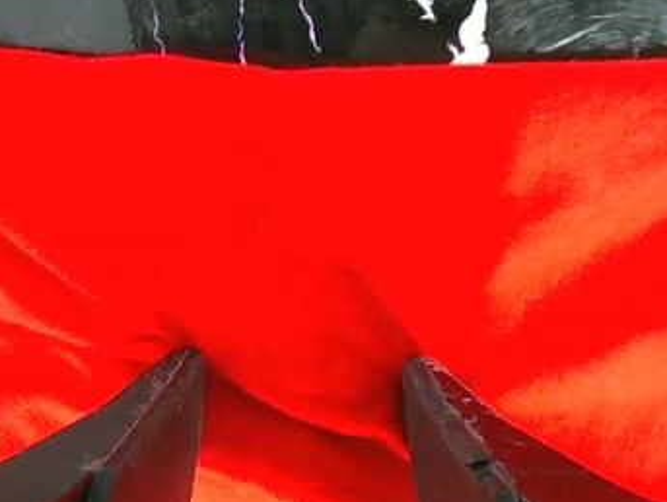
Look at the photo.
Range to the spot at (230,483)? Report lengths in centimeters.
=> Depth: 15.3 centimeters.
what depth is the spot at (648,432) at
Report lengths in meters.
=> 0.144 meters or so.
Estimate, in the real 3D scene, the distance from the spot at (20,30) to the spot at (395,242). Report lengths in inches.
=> About 3.1 inches, straight-line.
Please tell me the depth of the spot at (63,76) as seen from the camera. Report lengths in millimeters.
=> 132 millimeters from the camera.
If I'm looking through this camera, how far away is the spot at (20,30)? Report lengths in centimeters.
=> The depth is 13.8 centimeters.
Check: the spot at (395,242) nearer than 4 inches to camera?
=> no
